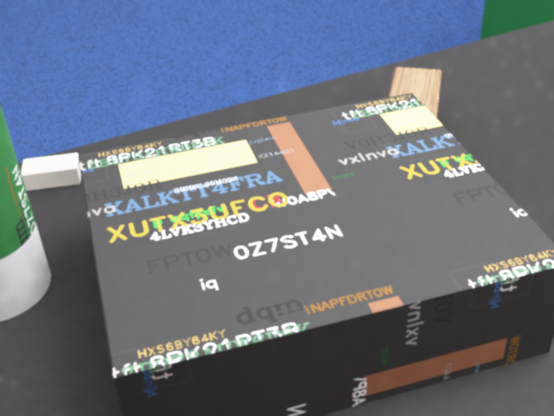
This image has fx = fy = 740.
**Question:** Is the block located at (51, 172) less than 90 centimeters away from where the picture was taken?
**Answer:** Yes.

**Question:** Straight-line distance, the block located at (51, 172) to the spot at pixel (185, 208)? (Unit: cm) No need to be exact.
**Answer:** Approx. 16 centimeters.

**Question:** Work out which of the spot at pixel (380, 4) and the spot at pixel (185, 208) is closer to the camera.
**Answer:** The spot at pixel (185, 208).

**Question:** distance camera the box located at (310, 263)
(Unit: cm) No need to be exact.
**Answer:** Approx. 34 centimeters.

**Question:** Which is the more distant of the spot at pixel (364, 21) and the spot at pixel (383, 216)?
**Answer:** The spot at pixel (364, 21).

**Question:** Estimate depth: the spot at pixel (303, 282). (Unit: cm) No need to be exact.
**Answer:** Approx. 33 centimeters.

**Question:** So how far is the spot at pixel (380, 4) from the box located at (310, 263)? (Unit: cm) No need to be exact.
**Answer:** Approx. 276 centimeters.

